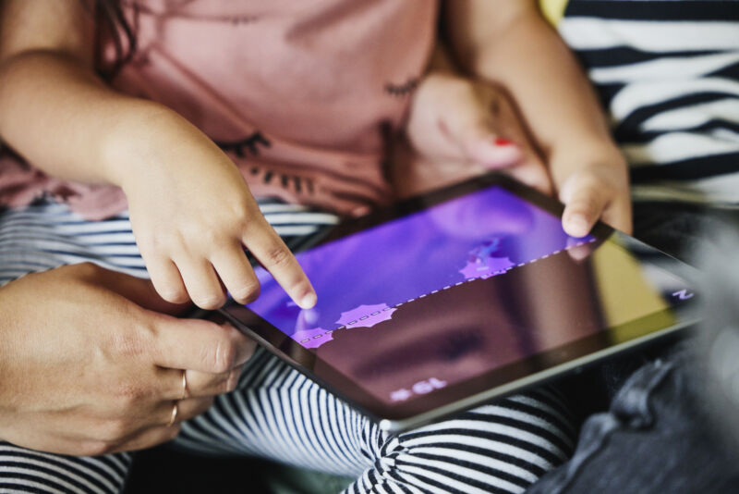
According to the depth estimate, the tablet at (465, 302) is 56.9 cm from the camera.
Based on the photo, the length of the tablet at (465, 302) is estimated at 25.0 cm.
